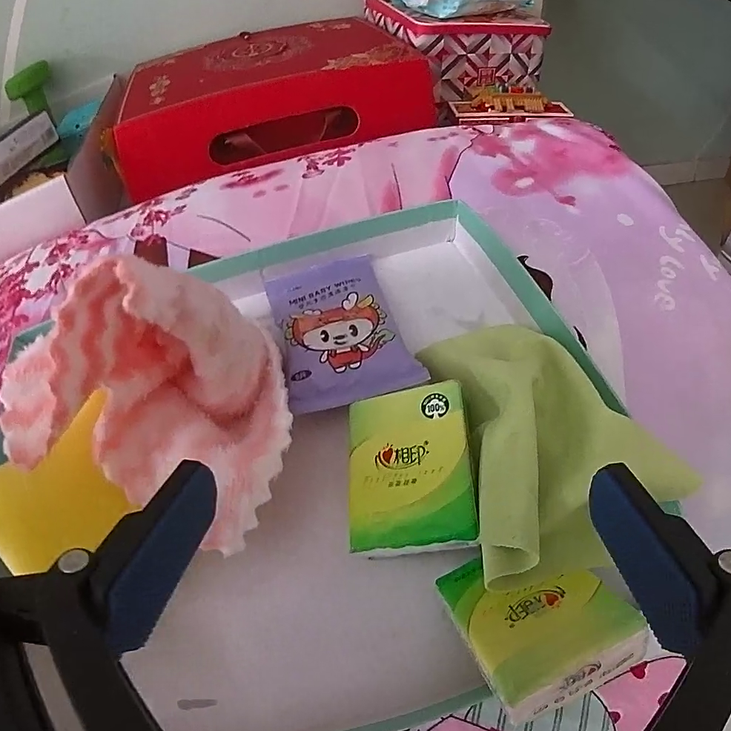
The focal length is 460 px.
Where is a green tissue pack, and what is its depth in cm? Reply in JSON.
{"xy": [413, 500], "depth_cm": 15.7}
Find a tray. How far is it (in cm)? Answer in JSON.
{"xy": [289, 646], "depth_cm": 14.5}
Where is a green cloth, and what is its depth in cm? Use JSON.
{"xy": [545, 432], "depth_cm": 14.8}
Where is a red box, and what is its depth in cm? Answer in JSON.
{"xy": [244, 101], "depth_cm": 38.2}
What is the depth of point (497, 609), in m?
0.123
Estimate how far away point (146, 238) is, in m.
0.297
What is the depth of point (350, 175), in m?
0.332
